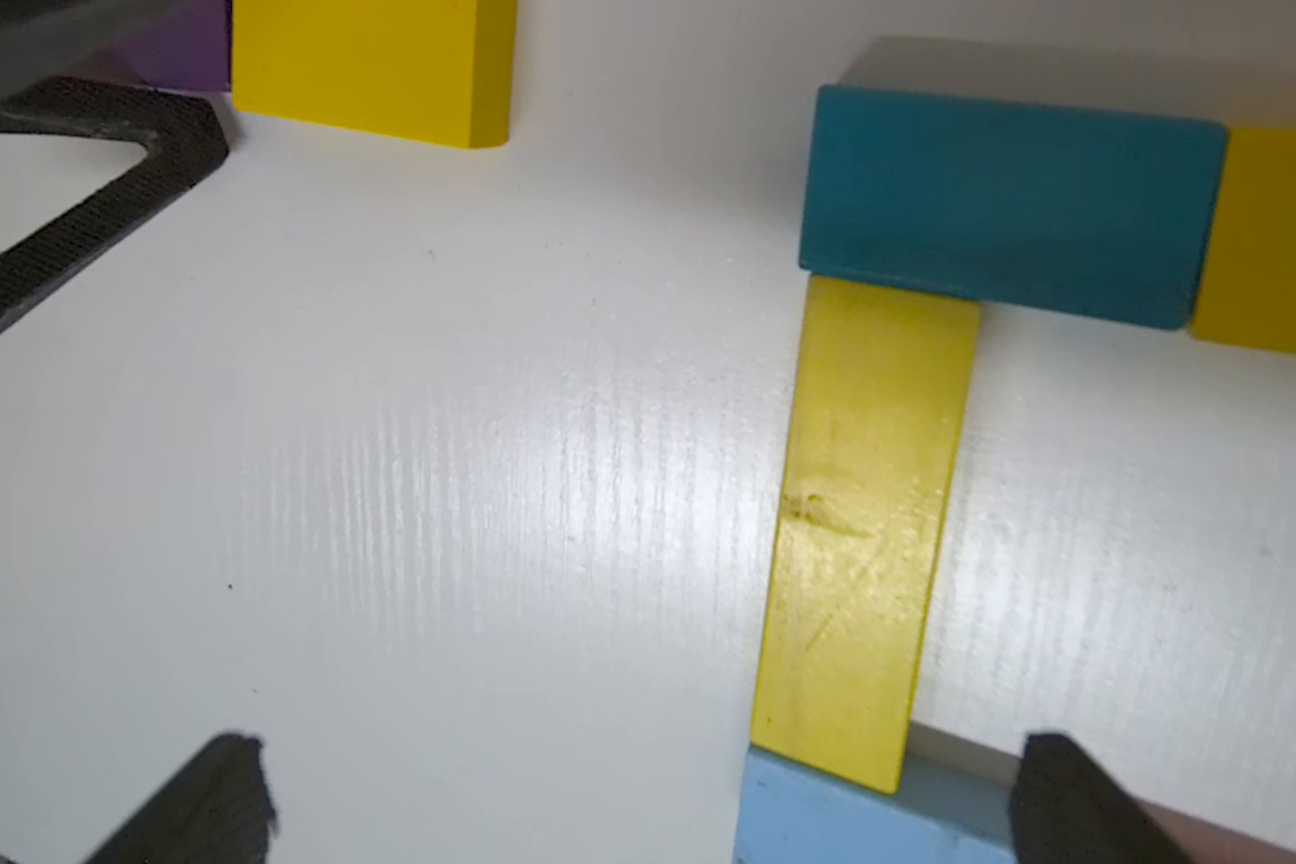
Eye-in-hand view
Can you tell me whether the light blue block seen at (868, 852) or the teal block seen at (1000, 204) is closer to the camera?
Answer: teal block
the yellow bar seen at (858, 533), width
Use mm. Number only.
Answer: 29
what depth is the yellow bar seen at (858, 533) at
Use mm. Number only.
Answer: 159
